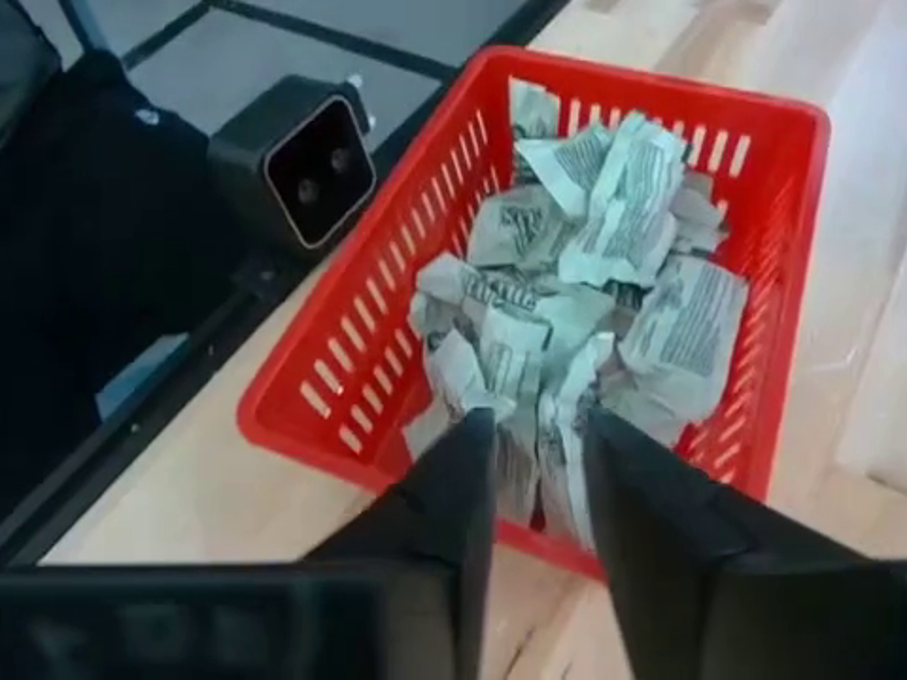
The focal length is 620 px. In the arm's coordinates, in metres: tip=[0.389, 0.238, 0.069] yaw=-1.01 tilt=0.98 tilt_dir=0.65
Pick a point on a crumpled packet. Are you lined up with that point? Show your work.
Crumpled packet: at (564, 448)
Spot straight below the gripper: (561, 524)
Gap right in the picture: about 0.002 m
Gap up in the picture: about 0.016 m
Picture right, in the arm's axes = (cos(yaw), sin(yaw)) = (cos(-1.01), sin(-1.01)) = (0.532, -0.847)
Picture up, in the arm's axes = (-sin(yaw), cos(yaw)) = (0.847, 0.532)
Move = gap right * picture right + gap up * picture up = 0.002 * (0.532, -0.847) + 0.016 * (0.847, 0.532) = (0.015, 0.007) m
New position = tip + move = (0.389, 0.238) + (0.015, 0.007) = (0.404, 0.245) m
Distance to move = sqrt(0.015^2 + 0.007^2) = 0.017 m
Lined up (within 0.02 m)? 0.017 < 0.02, so yes
